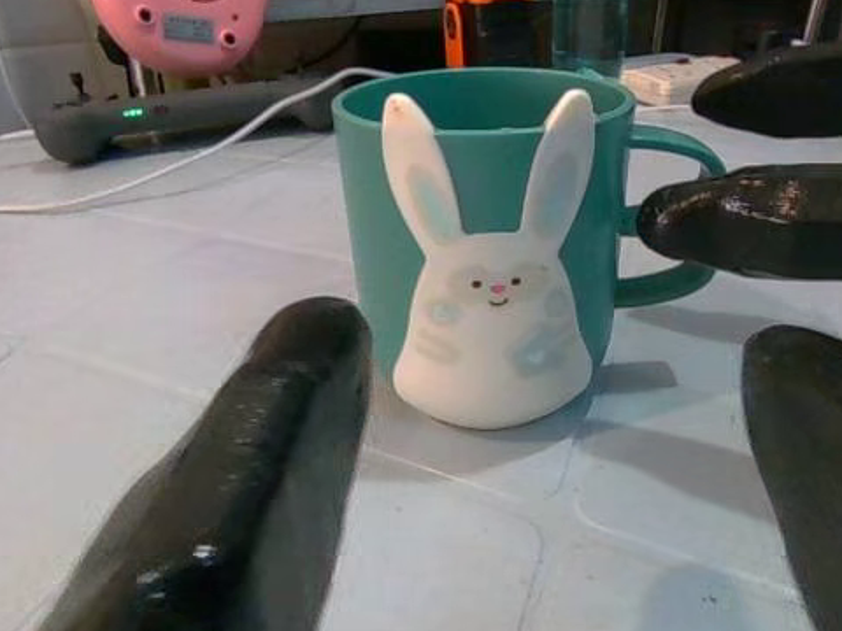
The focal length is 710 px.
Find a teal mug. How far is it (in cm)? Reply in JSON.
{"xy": [485, 176], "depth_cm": 16.5}
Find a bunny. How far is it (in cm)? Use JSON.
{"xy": [495, 354], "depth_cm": 19.2}
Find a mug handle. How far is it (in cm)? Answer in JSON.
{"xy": [648, 290], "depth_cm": 22.2}
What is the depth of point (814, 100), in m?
0.22
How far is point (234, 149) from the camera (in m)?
0.48
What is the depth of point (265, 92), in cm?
49.1
